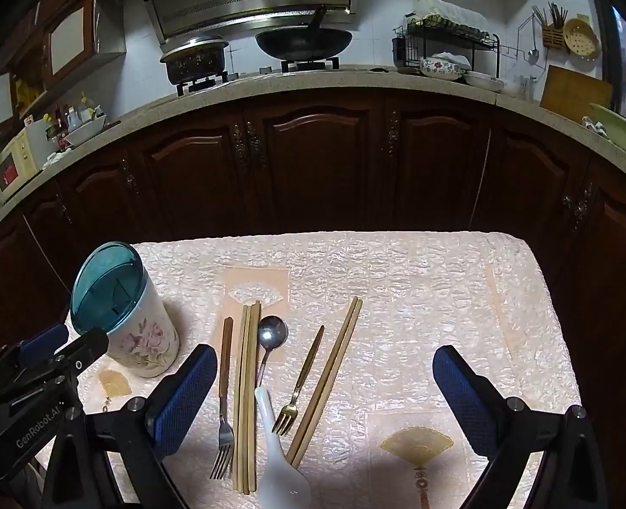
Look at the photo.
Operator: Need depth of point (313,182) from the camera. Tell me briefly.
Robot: Roughly 80.2 cm.
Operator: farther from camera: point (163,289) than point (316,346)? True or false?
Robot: true
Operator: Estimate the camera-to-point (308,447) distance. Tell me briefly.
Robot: Roughly 20.6 cm from the viewpoint.
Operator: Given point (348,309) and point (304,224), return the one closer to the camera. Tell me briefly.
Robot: Should be point (348,309).
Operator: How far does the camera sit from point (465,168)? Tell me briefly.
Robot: Close to 79.6 cm.
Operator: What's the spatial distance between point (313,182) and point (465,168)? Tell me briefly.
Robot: 54.6 cm
